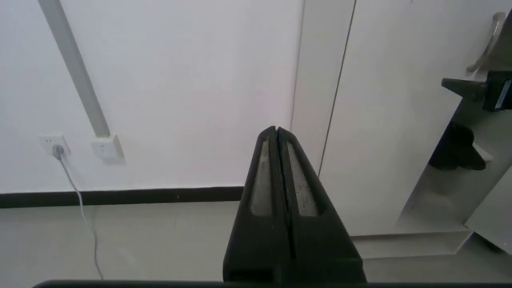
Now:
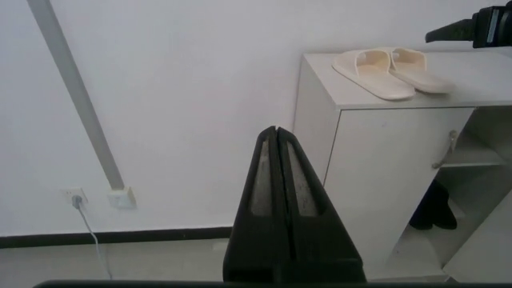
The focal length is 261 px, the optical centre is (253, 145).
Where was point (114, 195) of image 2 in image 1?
[98, 143]
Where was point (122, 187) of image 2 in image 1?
[107, 134]
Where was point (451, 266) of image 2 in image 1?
[476, 219]
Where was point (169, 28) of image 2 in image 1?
out of view
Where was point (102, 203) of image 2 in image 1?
[87, 155]
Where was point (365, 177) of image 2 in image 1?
[383, 80]
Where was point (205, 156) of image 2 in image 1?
[198, 96]
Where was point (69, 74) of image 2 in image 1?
out of view
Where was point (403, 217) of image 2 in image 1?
[425, 145]
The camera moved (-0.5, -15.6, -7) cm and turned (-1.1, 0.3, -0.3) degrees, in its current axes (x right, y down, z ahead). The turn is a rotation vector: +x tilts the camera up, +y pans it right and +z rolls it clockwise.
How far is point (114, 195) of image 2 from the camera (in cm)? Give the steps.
Same point in image 1: (98, 143)
Lens distortion: small
Without the rotation = (98, 143) rotated by (1.1, -0.3, 0.3) degrees = (96, 137)
Parallax in y = 137 - 195 = -58 px
Pixels from centre = 137 - 145 = -8 px
Depth = (focal length * move down - pixels from centre * move ahead) / parallax = (261 * (-15.6) - (-8) * (-7)) / (-58) = (-4071.6 - 56) / (-58) = -4127.6 / (-58) = 71.2 cm
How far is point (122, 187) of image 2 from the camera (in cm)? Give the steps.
Same point in image 1: (107, 134)
Lens distortion: small
Without the rotation = (107, 134) rotated by (1.1, -0.3, 0.3) degrees = (105, 128)
Parallax in y = 128 - 187 = -59 px
Pixels from centre = 128 - 145 = -17 px
Depth = (focal length * move down - pixels from centre * move ahead) / parallax = (261 * (-15.6) - (-17) * (-7)) / (-59) = (-4071.6 - 119) / (-59) = -4190.6 / (-59) = 71.0 cm
